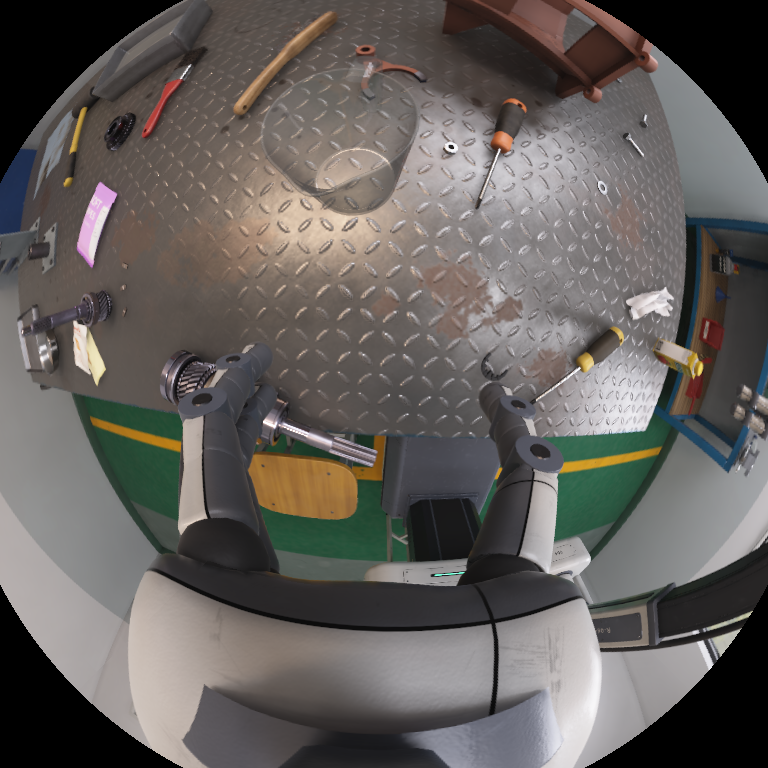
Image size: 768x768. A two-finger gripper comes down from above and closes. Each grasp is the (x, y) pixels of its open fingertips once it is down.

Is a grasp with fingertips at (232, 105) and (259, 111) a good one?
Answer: No

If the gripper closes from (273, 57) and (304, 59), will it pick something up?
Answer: Yes

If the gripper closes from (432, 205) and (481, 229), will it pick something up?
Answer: No

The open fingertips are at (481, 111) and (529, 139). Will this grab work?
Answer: Yes

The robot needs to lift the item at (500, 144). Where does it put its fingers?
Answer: [[484, 136], [514, 150]]

